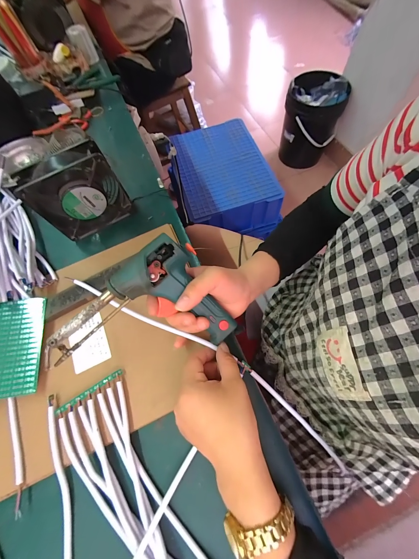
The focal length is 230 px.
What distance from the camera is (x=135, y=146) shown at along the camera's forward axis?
0.48 m

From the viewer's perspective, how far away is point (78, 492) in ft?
0.84

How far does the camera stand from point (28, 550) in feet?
0.81

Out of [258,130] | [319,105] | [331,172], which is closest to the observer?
[319,105]

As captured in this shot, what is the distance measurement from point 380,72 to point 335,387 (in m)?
1.58

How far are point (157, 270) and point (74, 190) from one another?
18.7cm

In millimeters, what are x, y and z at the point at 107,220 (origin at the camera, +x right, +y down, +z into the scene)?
(-176, -103, 391)

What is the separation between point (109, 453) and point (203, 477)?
11.1cm

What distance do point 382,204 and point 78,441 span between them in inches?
15.92

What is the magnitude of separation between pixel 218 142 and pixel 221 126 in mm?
105

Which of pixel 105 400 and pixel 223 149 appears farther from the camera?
pixel 223 149

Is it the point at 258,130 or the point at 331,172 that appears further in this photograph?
the point at 258,130

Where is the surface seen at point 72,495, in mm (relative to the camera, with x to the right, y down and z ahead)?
(-150, 237, 255)

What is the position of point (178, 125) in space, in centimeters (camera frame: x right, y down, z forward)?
(-23.6, -117.9, 169.8)

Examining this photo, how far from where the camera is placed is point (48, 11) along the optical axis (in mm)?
601

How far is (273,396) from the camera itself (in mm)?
280

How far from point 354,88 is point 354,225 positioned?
1.40 metres

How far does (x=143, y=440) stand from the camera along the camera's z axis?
269 mm

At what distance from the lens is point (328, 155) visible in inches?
57.14

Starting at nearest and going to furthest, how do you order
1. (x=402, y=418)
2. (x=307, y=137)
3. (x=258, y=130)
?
(x=402, y=418)
(x=307, y=137)
(x=258, y=130)

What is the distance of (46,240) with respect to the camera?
1.301 ft

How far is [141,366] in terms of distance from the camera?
11.90 inches

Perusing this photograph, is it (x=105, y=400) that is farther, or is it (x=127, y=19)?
(x=127, y=19)
